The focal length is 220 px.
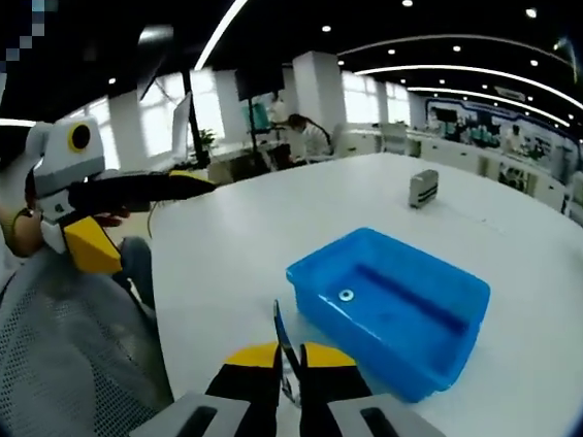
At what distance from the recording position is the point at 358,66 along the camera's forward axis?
13.928 ft

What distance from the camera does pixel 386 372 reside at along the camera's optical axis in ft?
0.396

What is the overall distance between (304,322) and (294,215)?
255mm

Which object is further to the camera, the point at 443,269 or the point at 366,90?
the point at 366,90

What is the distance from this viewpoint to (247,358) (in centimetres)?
7.5

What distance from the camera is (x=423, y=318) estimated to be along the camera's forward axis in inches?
6.77

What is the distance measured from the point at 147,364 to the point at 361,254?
266 mm

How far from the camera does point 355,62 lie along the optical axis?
396.3 centimetres

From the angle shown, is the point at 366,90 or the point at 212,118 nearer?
the point at 212,118

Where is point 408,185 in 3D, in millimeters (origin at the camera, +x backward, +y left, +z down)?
(-566, -338, -104)

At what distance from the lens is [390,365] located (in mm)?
115

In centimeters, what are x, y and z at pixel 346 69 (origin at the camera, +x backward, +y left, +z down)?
(-435.6, -134.0, -372.3)

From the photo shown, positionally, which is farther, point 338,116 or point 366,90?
point 366,90

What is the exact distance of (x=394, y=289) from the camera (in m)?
0.215

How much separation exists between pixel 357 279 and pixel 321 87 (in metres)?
4.124

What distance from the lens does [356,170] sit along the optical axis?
0.737m

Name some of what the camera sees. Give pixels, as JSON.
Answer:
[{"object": "tweezers", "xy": [281, 335]}]

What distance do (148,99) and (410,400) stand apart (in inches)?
185.82
